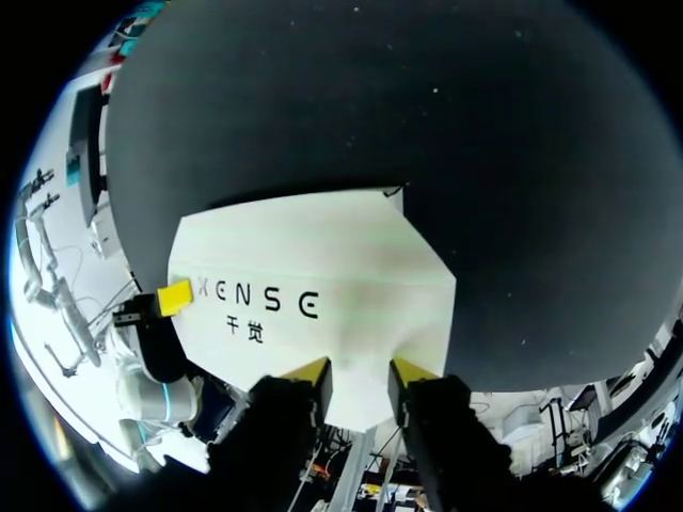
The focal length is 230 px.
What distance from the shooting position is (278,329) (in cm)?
14.1

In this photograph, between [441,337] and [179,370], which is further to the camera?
[179,370]

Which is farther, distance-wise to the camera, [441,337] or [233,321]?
[233,321]

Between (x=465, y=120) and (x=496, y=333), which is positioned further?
(x=496, y=333)

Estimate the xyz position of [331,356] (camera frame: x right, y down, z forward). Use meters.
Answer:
(-0.014, 0.048, 0.121)

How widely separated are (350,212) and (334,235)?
15 mm

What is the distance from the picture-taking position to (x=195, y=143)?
156 mm

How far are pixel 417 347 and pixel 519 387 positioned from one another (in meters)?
0.225

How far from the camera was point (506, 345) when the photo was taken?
0.172 meters

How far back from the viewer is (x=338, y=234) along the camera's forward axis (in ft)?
0.394

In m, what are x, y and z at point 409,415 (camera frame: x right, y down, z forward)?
(0.019, 0.053, 0.069)

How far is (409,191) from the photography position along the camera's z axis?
0.136 meters

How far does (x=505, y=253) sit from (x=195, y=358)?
0.311 metres

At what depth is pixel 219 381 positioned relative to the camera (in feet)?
6.976

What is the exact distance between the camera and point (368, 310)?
4.21 inches

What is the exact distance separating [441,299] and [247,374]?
16.4 cm

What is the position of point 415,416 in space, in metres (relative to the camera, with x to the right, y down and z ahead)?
(0.020, 0.049, 0.063)

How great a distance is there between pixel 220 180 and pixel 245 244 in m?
0.091

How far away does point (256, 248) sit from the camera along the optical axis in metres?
0.139

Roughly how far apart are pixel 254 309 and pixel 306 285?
0.050 metres

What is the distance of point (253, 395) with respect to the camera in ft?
0.219

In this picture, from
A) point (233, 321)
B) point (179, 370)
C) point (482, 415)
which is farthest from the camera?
point (482, 415)

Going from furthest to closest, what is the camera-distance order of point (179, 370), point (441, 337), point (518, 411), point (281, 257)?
point (518, 411), point (179, 370), point (281, 257), point (441, 337)
